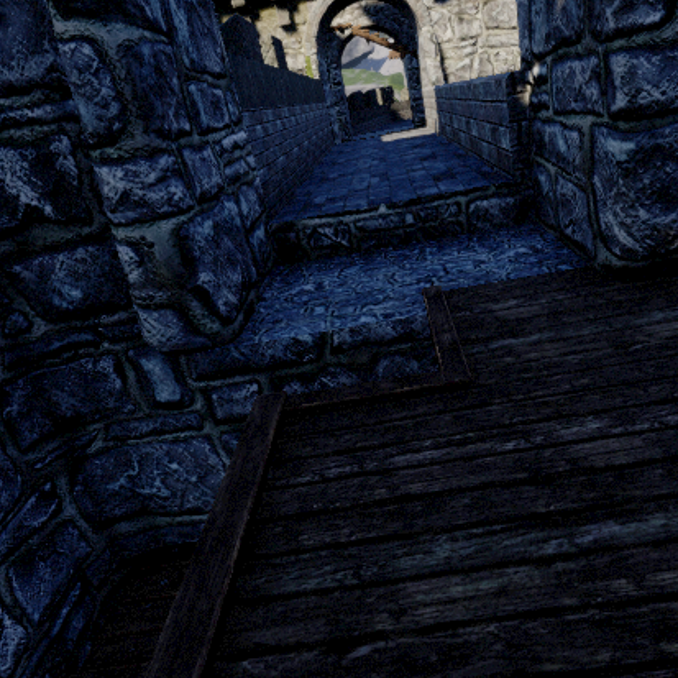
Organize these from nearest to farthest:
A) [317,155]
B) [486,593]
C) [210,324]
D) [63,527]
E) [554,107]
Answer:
[486,593] < [210,324] < [554,107] < [63,527] < [317,155]

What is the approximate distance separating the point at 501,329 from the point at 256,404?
1.58 m

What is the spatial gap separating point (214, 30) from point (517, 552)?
4894mm

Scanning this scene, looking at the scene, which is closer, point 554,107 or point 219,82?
point 554,107

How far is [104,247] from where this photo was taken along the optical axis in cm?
379

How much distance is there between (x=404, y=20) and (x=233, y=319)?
2038 centimetres

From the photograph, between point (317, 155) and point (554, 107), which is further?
point (317, 155)

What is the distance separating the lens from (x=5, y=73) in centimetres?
335

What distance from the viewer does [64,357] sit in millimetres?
4164

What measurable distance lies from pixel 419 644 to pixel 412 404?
1290 mm

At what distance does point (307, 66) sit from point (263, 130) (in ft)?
28.9

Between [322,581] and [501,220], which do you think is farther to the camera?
[501,220]

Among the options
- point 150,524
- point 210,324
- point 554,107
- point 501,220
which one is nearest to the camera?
point 210,324

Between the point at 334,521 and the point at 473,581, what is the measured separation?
2.01 feet

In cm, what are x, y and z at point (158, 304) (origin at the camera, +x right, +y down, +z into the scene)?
(-119, -24, 365)

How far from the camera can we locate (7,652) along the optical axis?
3.77 meters

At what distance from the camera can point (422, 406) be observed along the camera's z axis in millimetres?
2713

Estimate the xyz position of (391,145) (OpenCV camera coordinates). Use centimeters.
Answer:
(120, -431, 1135)

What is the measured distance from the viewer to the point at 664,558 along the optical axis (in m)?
1.63

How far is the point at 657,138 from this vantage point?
2.97 meters

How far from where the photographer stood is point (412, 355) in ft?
13.1

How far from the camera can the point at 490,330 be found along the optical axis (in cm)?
331

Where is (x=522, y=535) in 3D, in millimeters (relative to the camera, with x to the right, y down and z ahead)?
(657, 692, 1844)
